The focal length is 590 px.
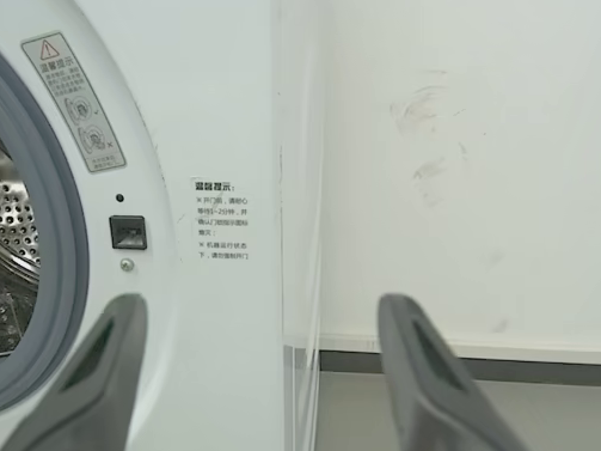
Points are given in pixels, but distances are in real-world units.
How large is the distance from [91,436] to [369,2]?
34.33 inches

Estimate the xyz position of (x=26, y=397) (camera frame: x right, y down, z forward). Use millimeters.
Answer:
(-209, 130, 423)

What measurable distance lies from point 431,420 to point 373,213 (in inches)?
34.78

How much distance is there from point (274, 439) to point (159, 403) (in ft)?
0.269

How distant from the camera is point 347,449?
2.852 ft

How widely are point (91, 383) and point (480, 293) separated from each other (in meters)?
0.963

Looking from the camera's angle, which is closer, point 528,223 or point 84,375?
point 84,375

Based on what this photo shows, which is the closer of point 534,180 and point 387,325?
point 387,325

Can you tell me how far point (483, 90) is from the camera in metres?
0.894

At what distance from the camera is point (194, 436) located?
1.289ft

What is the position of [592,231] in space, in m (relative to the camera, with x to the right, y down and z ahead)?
(0.447, 0.010, 0.942)

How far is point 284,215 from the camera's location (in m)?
0.343

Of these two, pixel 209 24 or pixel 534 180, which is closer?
pixel 209 24

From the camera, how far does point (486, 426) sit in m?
0.081

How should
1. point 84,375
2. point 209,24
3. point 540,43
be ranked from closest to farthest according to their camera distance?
point 84,375, point 209,24, point 540,43

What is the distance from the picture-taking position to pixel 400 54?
0.888m

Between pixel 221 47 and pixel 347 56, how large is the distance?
0.616m

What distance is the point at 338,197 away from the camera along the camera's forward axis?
0.956 meters

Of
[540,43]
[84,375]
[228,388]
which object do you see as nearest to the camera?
[84,375]

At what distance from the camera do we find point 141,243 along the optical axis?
0.367 metres

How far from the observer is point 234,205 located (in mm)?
334

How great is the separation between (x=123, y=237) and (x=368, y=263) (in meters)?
0.661

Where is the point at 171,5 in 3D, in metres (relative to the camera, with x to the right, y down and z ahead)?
(-0.066, -0.111, 0.303)
